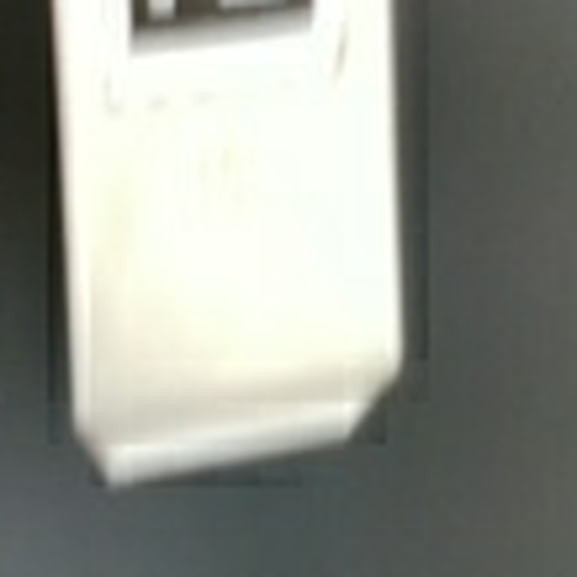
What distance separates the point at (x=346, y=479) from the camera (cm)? 12.5 cm
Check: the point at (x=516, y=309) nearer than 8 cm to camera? no
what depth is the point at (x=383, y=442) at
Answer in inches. 4.9 in
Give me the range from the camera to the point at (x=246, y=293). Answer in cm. 9.1 cm
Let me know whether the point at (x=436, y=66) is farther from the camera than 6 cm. yes
